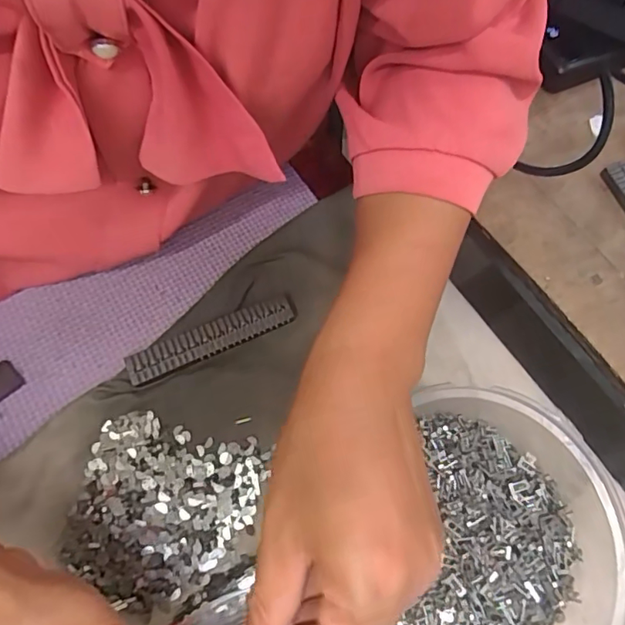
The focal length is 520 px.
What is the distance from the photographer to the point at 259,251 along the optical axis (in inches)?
14.11

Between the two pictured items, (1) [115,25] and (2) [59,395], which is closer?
(1) [115,25]

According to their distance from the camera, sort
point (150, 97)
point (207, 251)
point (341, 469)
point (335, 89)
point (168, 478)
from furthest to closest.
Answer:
point (207, 251)
point (168, 478)
point (335, 89)
point (150, 97)
point (341, 469)

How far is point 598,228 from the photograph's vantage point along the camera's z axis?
1.081ft

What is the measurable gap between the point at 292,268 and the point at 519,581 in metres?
0.220

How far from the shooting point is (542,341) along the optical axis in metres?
0.384

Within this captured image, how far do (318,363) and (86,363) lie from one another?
18.8 cm

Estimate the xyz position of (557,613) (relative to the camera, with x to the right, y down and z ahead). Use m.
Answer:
(0.120, 0.146, 0.252)

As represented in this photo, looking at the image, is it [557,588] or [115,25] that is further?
[557,588]

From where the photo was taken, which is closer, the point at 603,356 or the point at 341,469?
the point at 341,469

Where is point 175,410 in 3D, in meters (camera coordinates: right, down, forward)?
(-0.077, 0.056, 0.327)

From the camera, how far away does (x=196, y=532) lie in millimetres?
304

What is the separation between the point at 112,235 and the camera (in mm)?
319

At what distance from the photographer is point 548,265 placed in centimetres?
32.1

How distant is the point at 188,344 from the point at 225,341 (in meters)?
0.021

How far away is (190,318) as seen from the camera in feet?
1.110

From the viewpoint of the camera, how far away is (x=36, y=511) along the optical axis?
0.302m

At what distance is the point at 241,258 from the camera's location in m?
0.362

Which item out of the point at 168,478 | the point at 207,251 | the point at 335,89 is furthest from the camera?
the point at 207,251

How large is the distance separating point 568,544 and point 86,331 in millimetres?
301

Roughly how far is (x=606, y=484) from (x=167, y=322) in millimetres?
266

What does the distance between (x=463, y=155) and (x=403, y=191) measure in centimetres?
3.4

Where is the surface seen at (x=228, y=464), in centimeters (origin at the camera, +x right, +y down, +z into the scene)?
(-4.5, 8.5, 31.6)
